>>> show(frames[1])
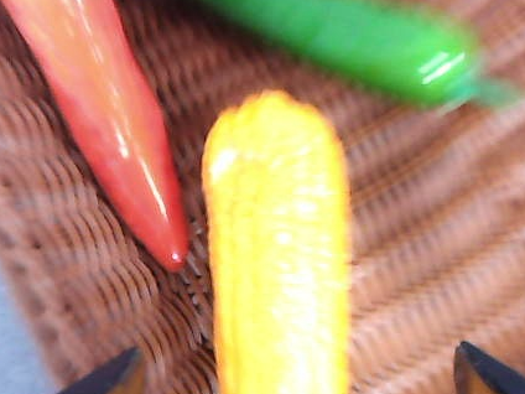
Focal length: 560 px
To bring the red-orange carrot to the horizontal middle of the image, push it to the right.
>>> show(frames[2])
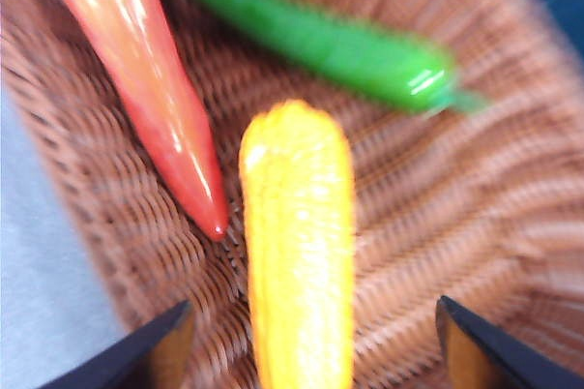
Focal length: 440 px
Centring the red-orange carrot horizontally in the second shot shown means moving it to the right.
